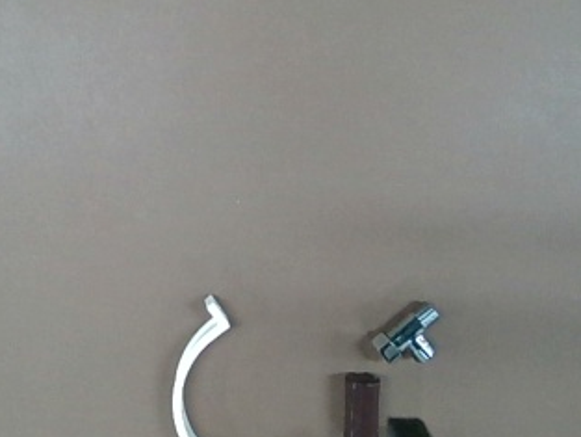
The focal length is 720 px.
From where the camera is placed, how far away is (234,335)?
61.7 cm

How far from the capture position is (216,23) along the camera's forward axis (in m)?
0.586

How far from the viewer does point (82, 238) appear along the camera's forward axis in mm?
595

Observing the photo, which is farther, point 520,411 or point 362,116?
point 520,411

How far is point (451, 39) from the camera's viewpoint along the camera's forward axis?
1.992ft

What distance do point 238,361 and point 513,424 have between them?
244 mm

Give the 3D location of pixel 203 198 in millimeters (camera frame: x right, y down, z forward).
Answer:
(-74, -18, 602)

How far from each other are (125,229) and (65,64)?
147 millimetres

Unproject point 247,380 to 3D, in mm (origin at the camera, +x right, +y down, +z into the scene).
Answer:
(-38, 138, 622)

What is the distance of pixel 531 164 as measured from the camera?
62.6cm

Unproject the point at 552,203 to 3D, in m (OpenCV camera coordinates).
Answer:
(0.219, -0.013, 0.631)

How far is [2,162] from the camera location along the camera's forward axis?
58.2cm

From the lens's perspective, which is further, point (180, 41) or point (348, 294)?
point (348, 294)

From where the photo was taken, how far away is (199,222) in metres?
0.604

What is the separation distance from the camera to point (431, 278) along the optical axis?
2.061 ft

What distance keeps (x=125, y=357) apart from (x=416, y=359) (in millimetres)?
247

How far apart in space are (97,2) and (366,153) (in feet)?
0.841

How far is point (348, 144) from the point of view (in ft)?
1.996

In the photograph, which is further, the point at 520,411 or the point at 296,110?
the point at 520,411

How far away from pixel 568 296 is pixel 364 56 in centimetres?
26.9

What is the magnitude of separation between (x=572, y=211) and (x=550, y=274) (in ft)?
0.186
